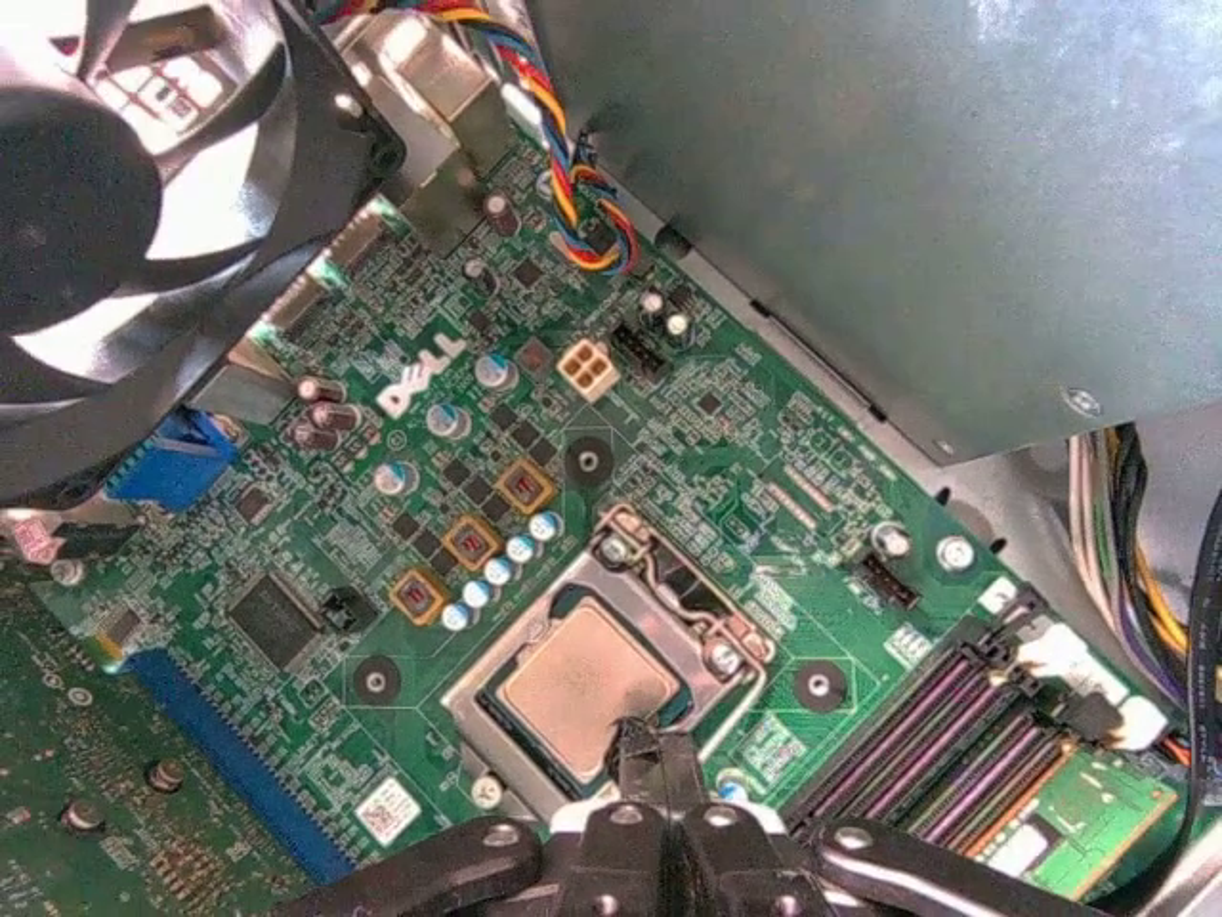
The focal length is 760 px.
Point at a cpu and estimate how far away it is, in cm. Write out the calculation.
Pixel: (579, 688)
Endpoints: (536, 738), (635, 640)
Size in the image = sqrt((635 - 536)^2 + (738 - 640)^2) = 139 px
Actual size ≈ 3.3 cm
Distance from the camera = focal length * actual size / size in the image = 760 * 3.3 / 139 = 18.0 cm
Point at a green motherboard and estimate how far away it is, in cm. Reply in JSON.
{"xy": [764, 499], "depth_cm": 18.3}
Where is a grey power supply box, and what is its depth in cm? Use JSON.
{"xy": [858, 191], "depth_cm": 11.4}
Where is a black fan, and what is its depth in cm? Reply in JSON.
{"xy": [115, 191], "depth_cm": 10.3}
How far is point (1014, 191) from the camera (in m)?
0.087
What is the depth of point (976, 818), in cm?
16.4
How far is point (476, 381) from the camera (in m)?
0.193
